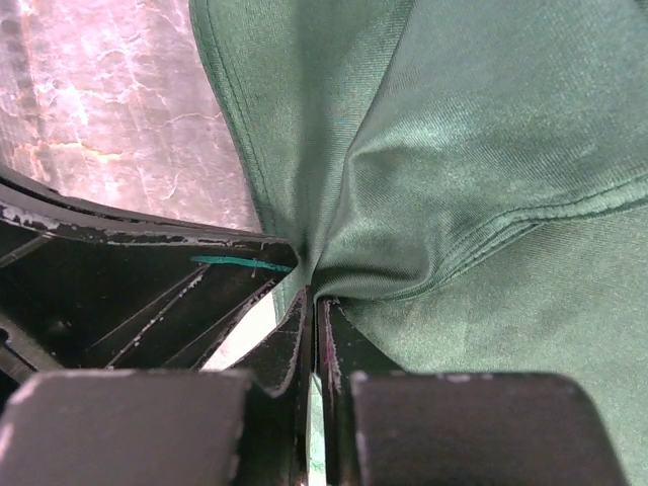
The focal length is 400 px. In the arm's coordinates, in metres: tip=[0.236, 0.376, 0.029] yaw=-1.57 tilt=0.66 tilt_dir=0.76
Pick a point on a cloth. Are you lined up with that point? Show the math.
Cloth: pixel (443, 152)
Where the gripper would land if it went straight down: (317, 299)
Offset right in the image ≈ 0.039 m
Offset up in the image ≈ 0.057 m
Image right, in the arm's axes = (cos(yaw), sin(yaw)) = (cos(-1.57), sin(-1.57)) = (0.001, -1.000)
Image up, in the arm's axes = (-sin(yaw), cos(yaw)) = (1.000, 0.001)
Move = offset right × image right + offset up × image up = 0.039 × (0.001, -1.000) + 0.057 × (1.000, 0.001) = (0.057, -0.039) m
Goal = tip + move = (0.236, 0.376) + (0.057, -0.039) = (0.293, 0.337) m
Distance to move = √(0.057² + (-0.039)²) = 0.069 m
Lined up (within 0.02 m)? 0.069 ≥ 0.02, so no
